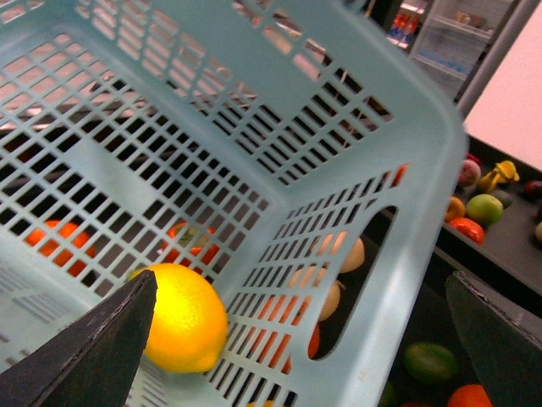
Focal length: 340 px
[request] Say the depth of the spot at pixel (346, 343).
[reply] I'd estimate 0.165 metres.
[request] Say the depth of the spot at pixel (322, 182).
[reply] I'd estimate 0.334 metres.
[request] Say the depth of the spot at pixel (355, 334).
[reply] I'd estimate 0.166 metres.
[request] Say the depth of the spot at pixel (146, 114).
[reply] I'd estimate 0.348 metres.
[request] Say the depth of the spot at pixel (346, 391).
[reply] I'd estimate 0.145 metres.
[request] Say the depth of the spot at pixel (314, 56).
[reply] I'd estimate 0.256 metres.
